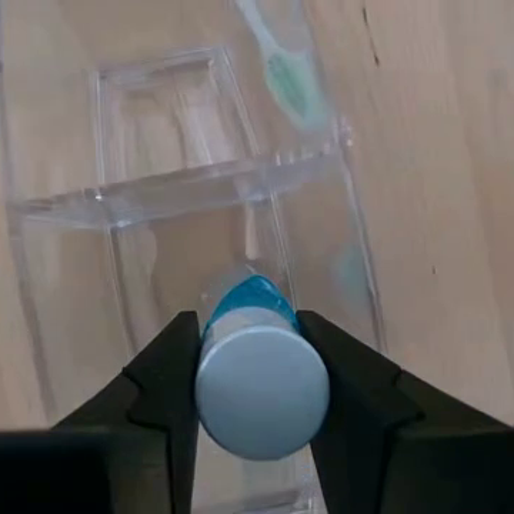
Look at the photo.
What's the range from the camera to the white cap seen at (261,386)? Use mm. 77 mm
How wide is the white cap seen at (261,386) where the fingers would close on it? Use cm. 2.2 cm
